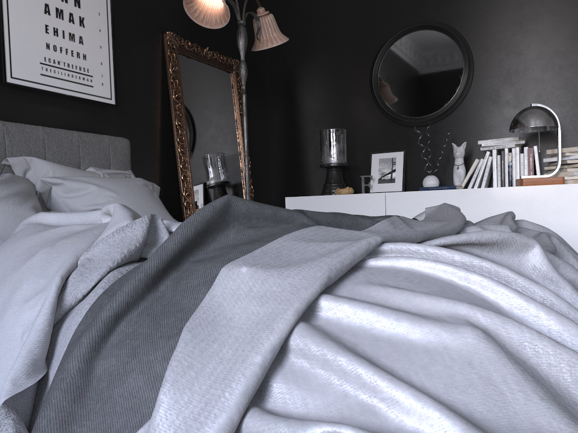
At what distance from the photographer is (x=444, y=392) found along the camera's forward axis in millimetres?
657

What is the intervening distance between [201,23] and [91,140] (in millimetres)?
1113

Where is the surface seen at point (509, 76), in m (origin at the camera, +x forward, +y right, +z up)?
(4.14, 1.82, 1.24)

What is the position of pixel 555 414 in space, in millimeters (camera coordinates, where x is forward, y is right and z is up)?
(643, 343, -241)

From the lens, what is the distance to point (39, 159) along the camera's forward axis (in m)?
2.68

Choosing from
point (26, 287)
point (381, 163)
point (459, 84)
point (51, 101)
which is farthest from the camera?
point (381, 163)

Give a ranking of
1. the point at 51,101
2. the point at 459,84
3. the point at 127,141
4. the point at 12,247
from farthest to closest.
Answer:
the point at 459,84 → the point at 127,141 → the point at 51,101 → the point at 12,247

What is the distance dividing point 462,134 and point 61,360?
4083mm

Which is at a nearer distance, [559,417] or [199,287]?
[559,417]

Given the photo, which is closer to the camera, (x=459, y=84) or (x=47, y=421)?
(x=47, y=421)

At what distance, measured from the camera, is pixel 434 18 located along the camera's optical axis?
14.5ft

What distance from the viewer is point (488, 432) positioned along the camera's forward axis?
0.61m

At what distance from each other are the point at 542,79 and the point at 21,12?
12.3ft

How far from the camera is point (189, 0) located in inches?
130

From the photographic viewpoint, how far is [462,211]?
374 centimetres

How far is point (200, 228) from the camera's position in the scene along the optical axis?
1.09 m

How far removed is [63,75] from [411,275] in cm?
286

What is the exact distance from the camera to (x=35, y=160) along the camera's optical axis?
2.66m

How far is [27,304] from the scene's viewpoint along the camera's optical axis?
111 centimetres

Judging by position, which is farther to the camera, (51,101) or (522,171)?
(522,171)

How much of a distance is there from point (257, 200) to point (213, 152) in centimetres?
93

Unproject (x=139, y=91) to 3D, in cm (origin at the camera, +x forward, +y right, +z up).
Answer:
(368, -110, 100)

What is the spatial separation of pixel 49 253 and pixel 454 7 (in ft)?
13.6
